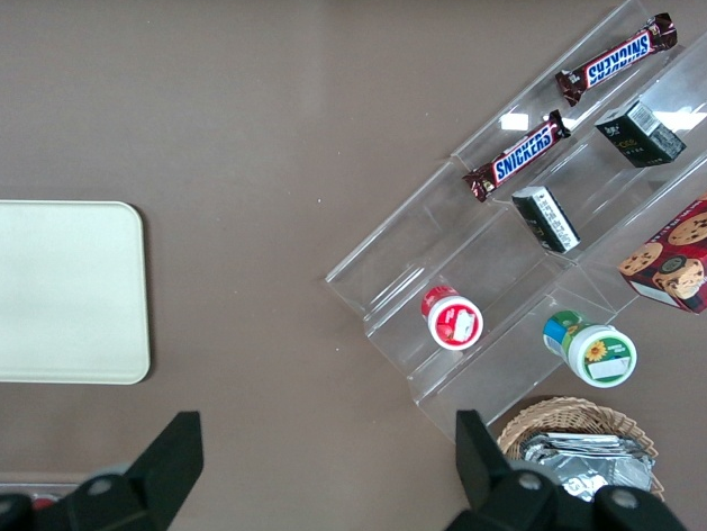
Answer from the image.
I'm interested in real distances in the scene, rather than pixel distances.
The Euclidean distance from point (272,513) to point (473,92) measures 0.659 m.
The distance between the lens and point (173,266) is 0.618 m.
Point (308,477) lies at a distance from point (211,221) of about 0.396 m.
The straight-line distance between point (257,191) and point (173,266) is 0.157 m.
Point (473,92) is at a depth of 0.570 m.
